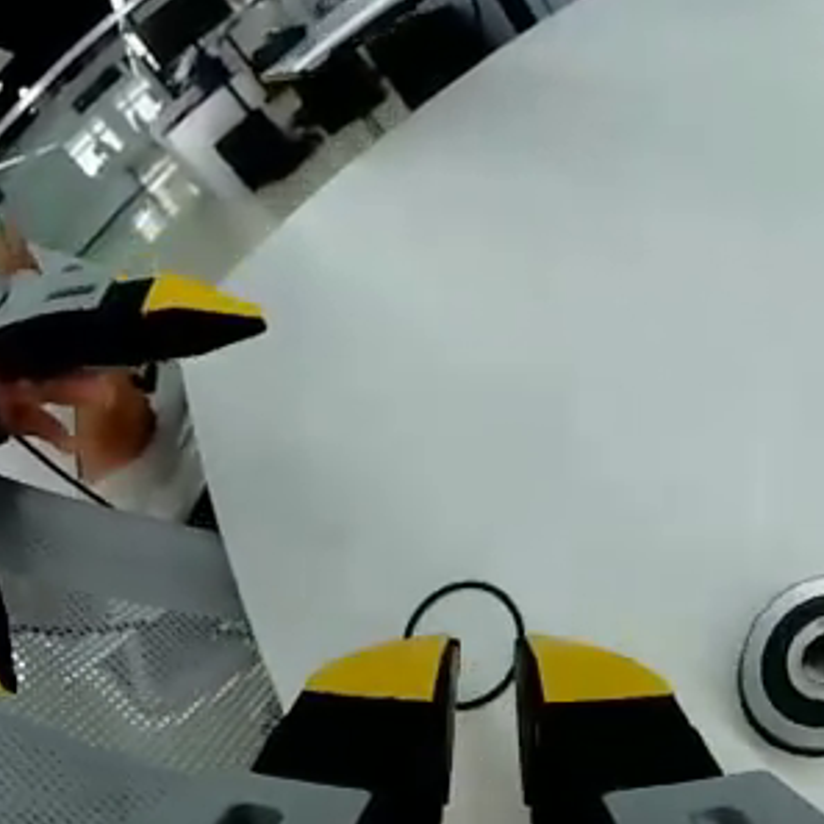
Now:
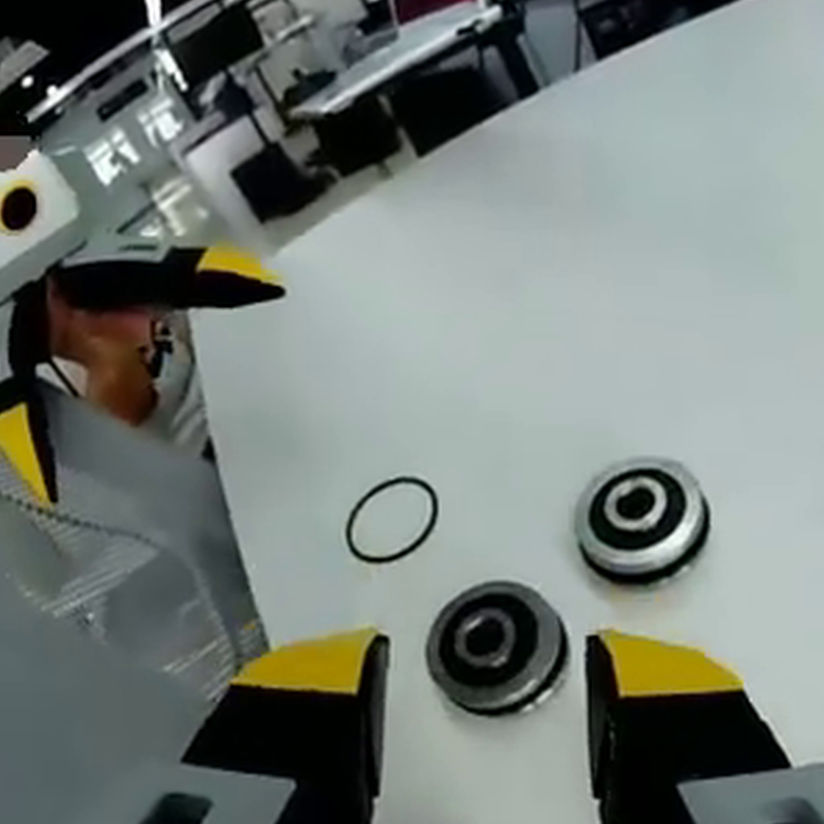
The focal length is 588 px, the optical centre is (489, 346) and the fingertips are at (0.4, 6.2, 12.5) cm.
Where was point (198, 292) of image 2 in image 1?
[151, 338]
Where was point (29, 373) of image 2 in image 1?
out of view
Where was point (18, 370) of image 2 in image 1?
out of view
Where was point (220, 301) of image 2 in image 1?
[182, 346]
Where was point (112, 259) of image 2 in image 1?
[40, 313]
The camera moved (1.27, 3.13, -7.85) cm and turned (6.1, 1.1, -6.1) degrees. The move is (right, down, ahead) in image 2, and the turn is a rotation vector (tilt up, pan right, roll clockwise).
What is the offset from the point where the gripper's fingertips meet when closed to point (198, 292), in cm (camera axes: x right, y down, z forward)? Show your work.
Same point in image 1: (151, 338)
Lens distortion: large, but it has little effect on this depth
Without the rotation = (151, 338) rotated by (-6.1, -1.1, 6.1) degrees = (135, 364)
Shift in y = 364 - 292 = 72 px
Pixels from centre = 364 - 346 = 18 px
Depth = (focal length × move down - pixels from centre × move ahead) / shift = (588 × 3.13 - 18 × (-7.85)) / 72 = (1840.44 - (-141.3)) / 72 = 1981.74 / 72 = 27.5 cm
Right of the camera ≈ -14.9 cm
Down from the camera ≈ -2.8 cm
Offset = (right, down, depth) - fingertips = (-14.9, -2.8, 27.5) - (0.4, 6.2, 12.5) = (-15.3, -9.0, 15.0) cm
Between the fingers? no
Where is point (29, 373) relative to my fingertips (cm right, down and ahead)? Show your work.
Same point in image 1: out of view, so can't triangulate
Depth by eye ≈ 21.7 cm
Right of the camera ≈ -21.9 cm
Down from the camera ≈ 1.3 cm
Offset = (right, down, depth) - fingertips = (-21.9, 1.3, 21.7) - (0.4, 6.2, 12.5) = (-22.3, -4.9, 9.2) cm
Between the fingers? no
